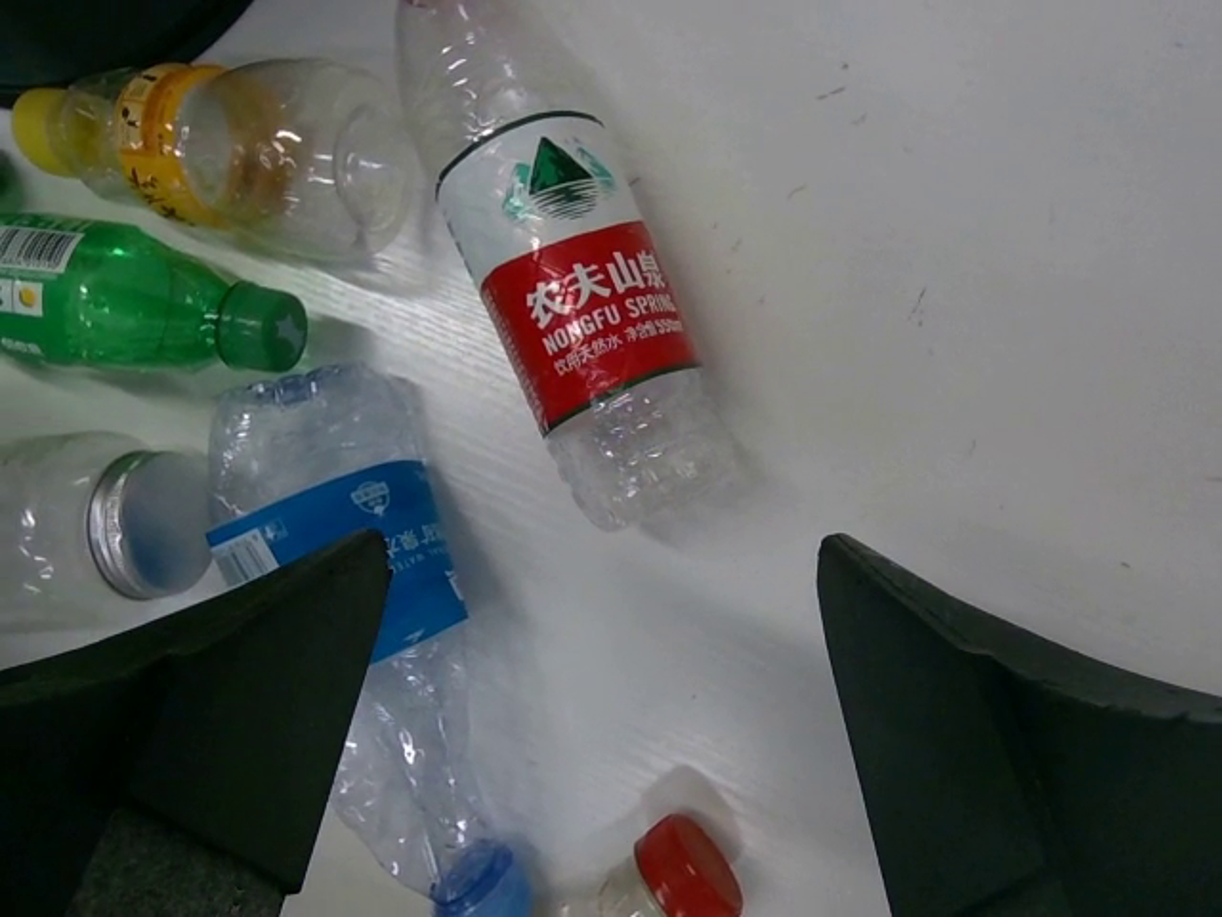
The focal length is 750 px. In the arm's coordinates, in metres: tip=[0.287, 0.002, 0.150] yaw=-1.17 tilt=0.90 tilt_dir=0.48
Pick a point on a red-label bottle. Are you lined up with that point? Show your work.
Red-label bottle: pixel (583, 316)
Going straight down, the gripper lands at: (640, 521)
Offset right in the image ~ -0.016 m
Offset up in the image ~ 0.063 m
Image right, in the arm's axes = (cos(yaw), sin(yaw)) = (cos(-1.17), sin(-1.17)) = (0.390, -0.921)
Image up, in the arm's axes = (-sin(yaw), cos(yaw)) = (0.921, 0.390)
Move = offset right * image right + offset up * image up = -0.016 * (0.390, -0.921) + 0.063 * (0.921, 0.390) = (0.052, 0.039) m
Goal = tip + move = (0.287, 0.002) + (0.052, 0.039) = (0.339, 0.041) m
Distance to move = sqrt(0.052**2 + 0.039**2) = 0.065 m
Lined up (within 0.02 m)? 0.065 >= 0.02, so no
